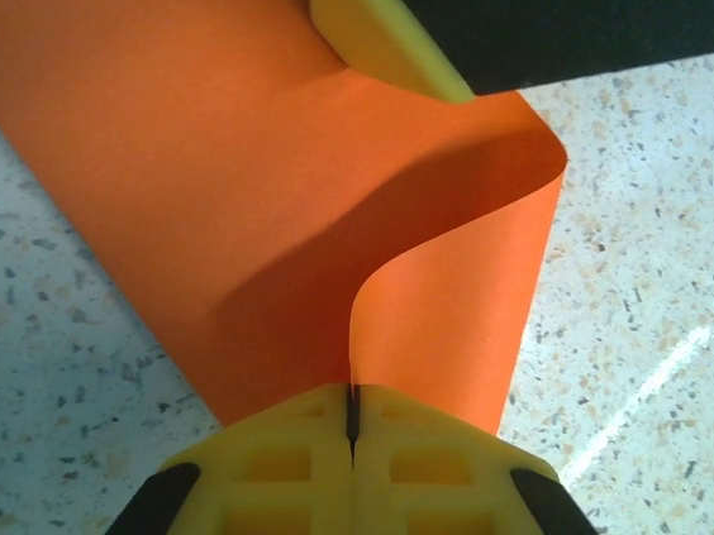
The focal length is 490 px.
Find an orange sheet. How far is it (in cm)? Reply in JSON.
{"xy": [262, 192], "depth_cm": 10.1}
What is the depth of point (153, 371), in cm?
9.7
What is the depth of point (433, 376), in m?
0.101
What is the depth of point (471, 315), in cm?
10.3
